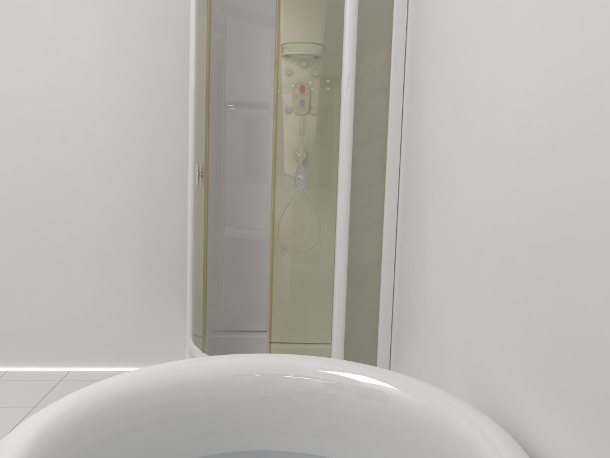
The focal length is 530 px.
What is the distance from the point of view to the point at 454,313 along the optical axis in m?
1.50

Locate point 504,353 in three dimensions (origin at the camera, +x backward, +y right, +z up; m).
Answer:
(-1.20, 0.45, -0.28)

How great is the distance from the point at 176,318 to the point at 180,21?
1632 mm

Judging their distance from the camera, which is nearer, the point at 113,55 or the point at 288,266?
the point at 288,266

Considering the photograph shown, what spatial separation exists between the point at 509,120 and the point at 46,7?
2582mm

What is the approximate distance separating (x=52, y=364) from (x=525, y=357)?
269cm

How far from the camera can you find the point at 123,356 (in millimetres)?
2997

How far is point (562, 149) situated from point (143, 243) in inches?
94.7

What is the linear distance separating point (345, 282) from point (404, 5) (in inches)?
43.7

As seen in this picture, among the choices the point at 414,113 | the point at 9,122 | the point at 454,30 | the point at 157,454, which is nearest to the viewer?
the point at 157,454

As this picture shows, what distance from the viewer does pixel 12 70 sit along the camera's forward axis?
2.80 meters

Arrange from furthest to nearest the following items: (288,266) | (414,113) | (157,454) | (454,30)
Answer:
(288,266) > (414,113) > (454,30) > (157,454)

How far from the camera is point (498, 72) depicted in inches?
49.7

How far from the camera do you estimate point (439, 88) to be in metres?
1.68

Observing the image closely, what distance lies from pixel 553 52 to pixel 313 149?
44.9 inches

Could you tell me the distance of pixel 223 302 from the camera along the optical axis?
299 centimetres

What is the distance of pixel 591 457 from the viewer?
0.88m

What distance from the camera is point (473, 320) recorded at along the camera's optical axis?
4.49 ft

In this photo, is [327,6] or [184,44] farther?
[184,44]

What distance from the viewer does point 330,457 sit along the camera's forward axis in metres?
1.31

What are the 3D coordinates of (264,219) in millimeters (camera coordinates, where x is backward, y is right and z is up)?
(-2960, -225, 52)

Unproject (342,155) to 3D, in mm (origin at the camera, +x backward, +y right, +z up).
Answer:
(-2059, 145, 284)
